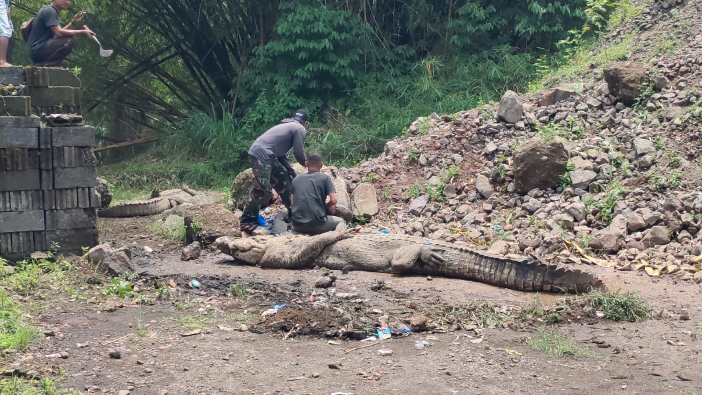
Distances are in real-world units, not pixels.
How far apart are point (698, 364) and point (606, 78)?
21.5 ft

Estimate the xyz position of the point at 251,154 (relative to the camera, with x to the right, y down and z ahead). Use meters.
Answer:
(-1.27, -0.55, 8.48)

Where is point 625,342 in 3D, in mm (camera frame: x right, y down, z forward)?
(1892, 1000, 4562)

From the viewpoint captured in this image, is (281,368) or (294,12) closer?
(281,368)

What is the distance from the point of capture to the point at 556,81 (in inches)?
469

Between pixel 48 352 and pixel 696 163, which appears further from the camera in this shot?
pixel 696 163

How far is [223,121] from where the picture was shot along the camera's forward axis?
15.6 metres

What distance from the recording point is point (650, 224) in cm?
734

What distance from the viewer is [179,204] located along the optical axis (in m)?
11.0

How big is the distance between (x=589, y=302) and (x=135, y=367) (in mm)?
3434

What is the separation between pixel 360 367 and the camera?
416 cm

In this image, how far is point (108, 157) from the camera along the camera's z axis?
17.5 meters

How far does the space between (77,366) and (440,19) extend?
1308cm

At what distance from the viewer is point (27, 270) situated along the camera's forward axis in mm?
6531

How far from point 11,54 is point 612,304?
7595mm

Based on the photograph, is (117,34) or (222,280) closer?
(222,280)

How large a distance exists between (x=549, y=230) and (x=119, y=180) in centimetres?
1014

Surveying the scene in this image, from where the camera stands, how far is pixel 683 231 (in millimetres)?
7145

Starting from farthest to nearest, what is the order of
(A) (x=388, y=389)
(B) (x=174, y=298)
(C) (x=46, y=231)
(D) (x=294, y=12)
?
1. (D) (x=294, y=12)
2. (C) (x=46, y=231)
3. (B) (x=174, y=298)
4. (A) (x=388, y=389)

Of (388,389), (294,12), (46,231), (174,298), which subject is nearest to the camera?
(388,389)

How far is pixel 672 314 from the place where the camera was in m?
5.21

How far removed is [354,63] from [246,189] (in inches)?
247

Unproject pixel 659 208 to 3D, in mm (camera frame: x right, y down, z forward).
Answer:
(3493, 129, 7512)
